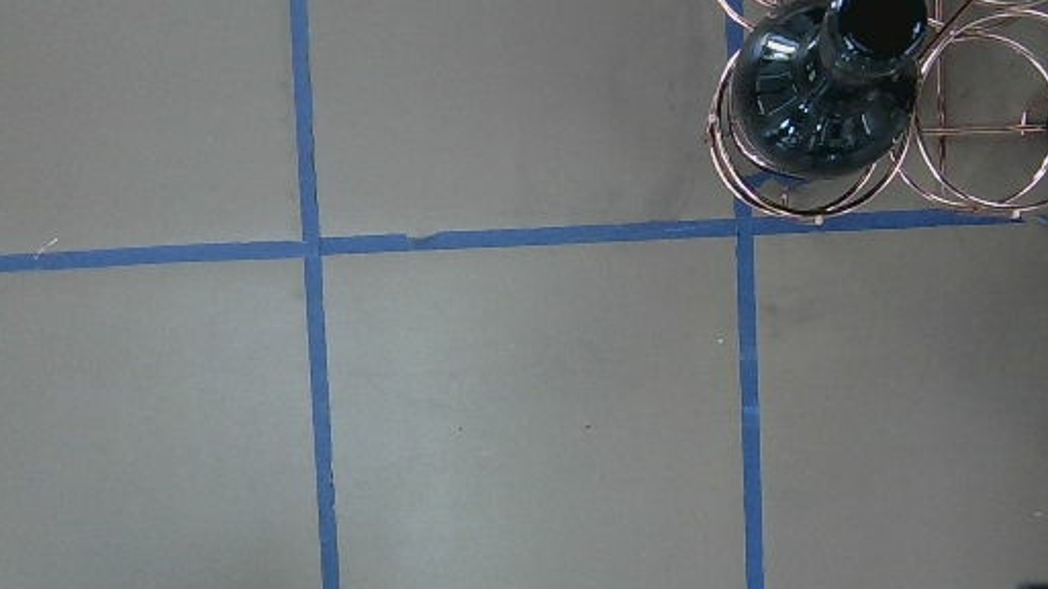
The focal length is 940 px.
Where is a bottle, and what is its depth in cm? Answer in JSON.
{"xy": [852, 52], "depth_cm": 27.1}
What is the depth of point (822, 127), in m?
0.347
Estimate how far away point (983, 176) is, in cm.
52.0
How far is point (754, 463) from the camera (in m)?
0.533
